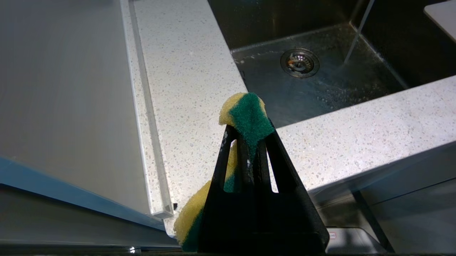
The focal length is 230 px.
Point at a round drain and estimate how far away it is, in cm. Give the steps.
Pixel: (300, 63)
Edge pixels: (280, 62), (319, 62)
Apparent size = 319 − 280 = 39 px
Real size ≈ 11.3 cm
Distance from the camera = focal length × real size ÷ apparent size = 230 × 11.3 ÷ 39 = 66.6 cm
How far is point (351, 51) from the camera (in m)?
0.696
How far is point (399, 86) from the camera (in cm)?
64.0
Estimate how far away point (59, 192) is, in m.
0.141
